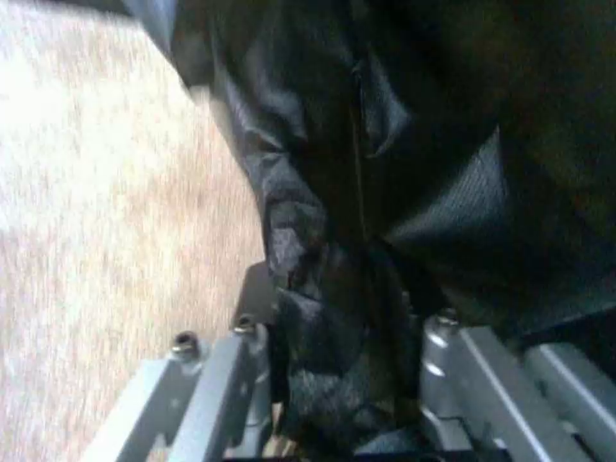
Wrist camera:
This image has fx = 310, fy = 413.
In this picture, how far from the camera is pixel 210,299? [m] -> 0.333 m
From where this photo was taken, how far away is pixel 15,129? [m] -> 0.352 m
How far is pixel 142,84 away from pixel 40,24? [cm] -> 14.6 cm
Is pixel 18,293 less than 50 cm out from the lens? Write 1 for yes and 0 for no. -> 1
